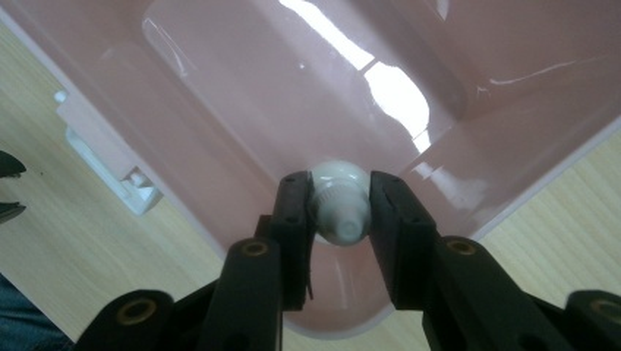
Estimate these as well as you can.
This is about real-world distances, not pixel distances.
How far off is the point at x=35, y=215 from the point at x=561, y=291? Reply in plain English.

I'd say 40.1 cm.

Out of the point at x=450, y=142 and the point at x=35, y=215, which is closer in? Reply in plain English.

Looks like the point at x=450, y=142.

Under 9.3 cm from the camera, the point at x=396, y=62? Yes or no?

No

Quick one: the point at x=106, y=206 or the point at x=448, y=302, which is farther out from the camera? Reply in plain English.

It's the point at x=106, y=206.

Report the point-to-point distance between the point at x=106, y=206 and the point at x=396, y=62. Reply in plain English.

Straight line: 23.7 cm.

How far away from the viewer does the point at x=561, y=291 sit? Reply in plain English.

About 23.4 cm.

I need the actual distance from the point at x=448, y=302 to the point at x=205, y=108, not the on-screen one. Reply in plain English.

Around 20.4 cm.

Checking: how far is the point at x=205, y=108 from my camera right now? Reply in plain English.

Roughly 22.3 cm.

